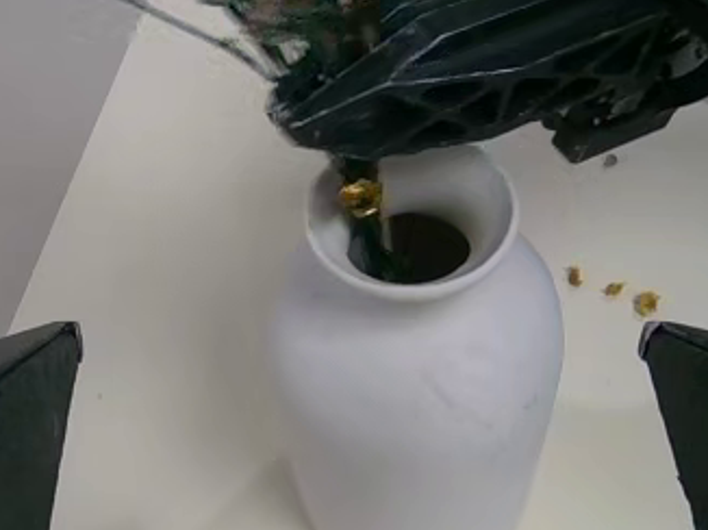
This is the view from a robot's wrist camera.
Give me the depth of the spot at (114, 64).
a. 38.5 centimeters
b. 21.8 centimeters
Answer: a.
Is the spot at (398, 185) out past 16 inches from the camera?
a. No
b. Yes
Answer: a.
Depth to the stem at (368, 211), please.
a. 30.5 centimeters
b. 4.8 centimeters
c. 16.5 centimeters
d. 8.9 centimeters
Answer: c.
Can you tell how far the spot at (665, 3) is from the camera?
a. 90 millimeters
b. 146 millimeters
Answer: b.
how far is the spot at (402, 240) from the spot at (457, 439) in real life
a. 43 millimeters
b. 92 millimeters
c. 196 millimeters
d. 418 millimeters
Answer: a.
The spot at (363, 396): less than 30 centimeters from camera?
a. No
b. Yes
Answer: b.
